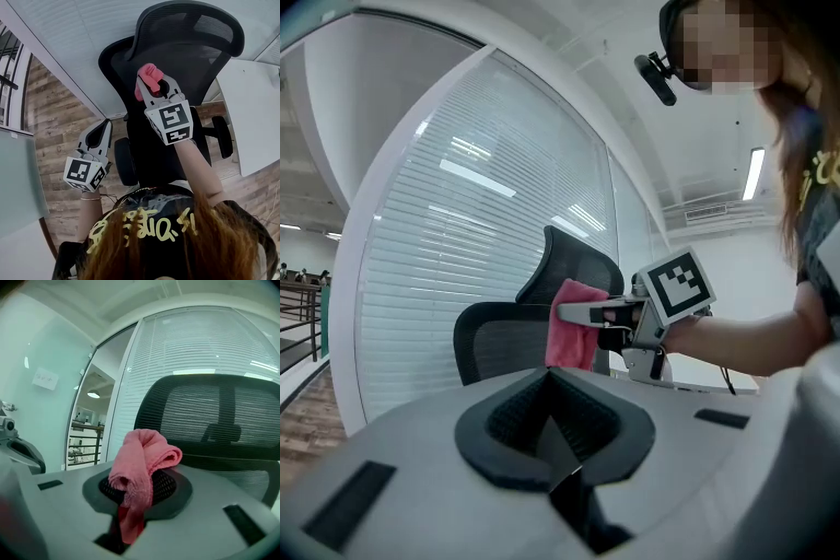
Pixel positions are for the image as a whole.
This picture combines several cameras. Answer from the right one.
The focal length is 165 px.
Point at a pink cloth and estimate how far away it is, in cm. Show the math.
Pixel: (570, 328)
Opposite edges: (549, 320), (598, 331)
Apparent size = sqrt((598 - 549)^2 + (331 - 320)^2) = 50 px
Actual size ≈ 7.3 cm
Depth = focal length * actual size / apparent size = 165 * 7.3 / 50 = 24.1 cm
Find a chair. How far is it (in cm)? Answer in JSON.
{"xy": [505, 339], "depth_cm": 32.5}
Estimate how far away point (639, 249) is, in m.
1.367
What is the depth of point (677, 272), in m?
0.142
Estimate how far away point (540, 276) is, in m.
0.278
